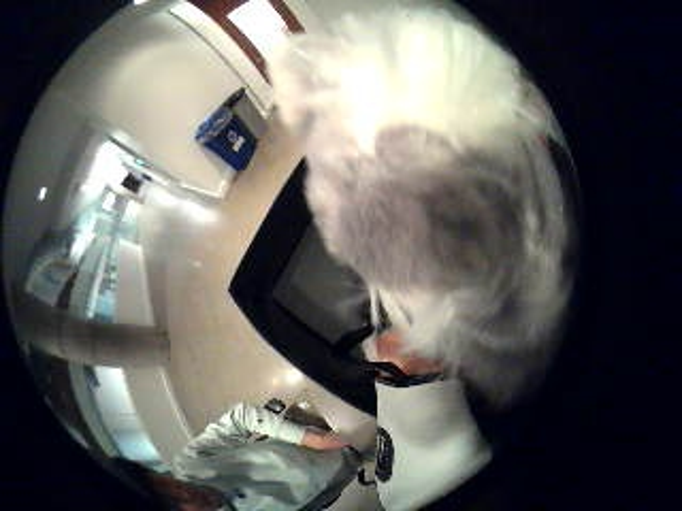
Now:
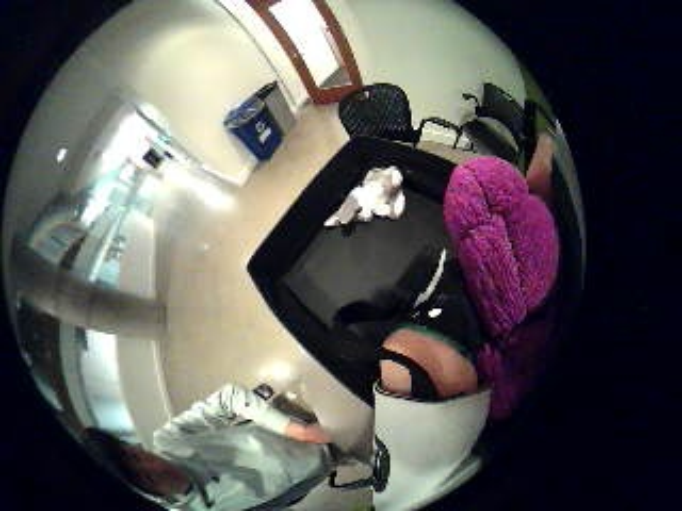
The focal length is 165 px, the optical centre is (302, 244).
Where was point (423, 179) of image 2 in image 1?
moved
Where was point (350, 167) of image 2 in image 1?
moved
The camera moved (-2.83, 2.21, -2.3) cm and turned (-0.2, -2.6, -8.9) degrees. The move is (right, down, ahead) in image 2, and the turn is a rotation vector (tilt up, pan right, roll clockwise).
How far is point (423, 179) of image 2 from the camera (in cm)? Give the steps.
In image 1: it moved, so can't triangulate
Depth ≈ 28.6 cm
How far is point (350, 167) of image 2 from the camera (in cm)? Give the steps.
In image 1: it moved, so can't triangulate
Depth ≈ 36.6 cm
